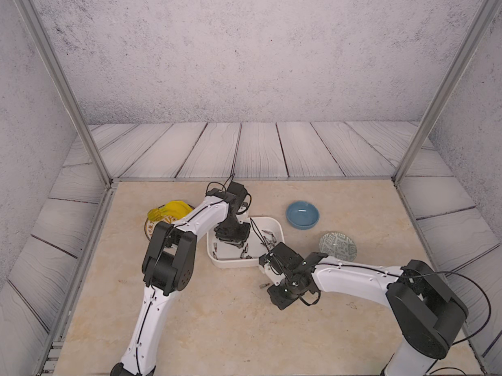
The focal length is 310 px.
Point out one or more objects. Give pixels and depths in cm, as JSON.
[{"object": "blue bowl", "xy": [303, 216], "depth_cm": 109.2}]
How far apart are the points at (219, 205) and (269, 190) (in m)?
0.489
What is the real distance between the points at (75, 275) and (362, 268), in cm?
89.8
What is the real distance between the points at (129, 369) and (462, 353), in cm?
84.5
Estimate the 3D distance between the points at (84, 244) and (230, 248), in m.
0.523
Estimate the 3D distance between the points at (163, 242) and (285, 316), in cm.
45.4
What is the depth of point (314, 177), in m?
1.273
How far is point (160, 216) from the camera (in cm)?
108.8
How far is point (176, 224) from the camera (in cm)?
65.7
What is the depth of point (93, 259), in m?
1.016
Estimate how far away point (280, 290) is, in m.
0.806
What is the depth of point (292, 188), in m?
1.208
